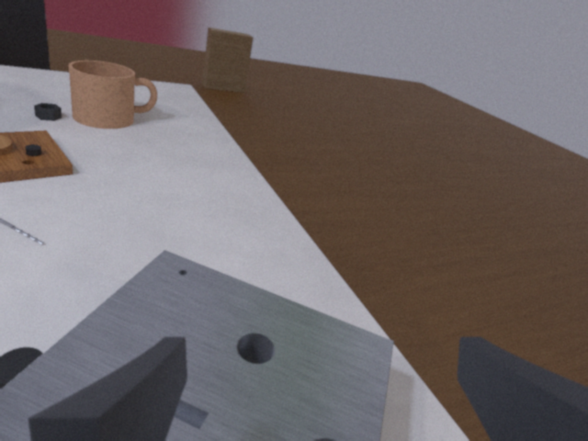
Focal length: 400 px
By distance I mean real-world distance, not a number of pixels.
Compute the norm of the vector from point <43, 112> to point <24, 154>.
~13 cm

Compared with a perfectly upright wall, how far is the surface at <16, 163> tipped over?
~89 degrees

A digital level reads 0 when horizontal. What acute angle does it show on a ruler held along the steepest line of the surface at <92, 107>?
~89 degrees

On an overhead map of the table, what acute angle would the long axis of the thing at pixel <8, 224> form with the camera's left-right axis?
~25 degrees

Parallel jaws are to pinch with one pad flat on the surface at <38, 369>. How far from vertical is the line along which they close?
~0 degrees

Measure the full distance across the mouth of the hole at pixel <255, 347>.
~2 cm

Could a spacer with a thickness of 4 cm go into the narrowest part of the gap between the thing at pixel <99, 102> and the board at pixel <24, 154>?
yes

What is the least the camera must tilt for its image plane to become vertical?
~30 degrees

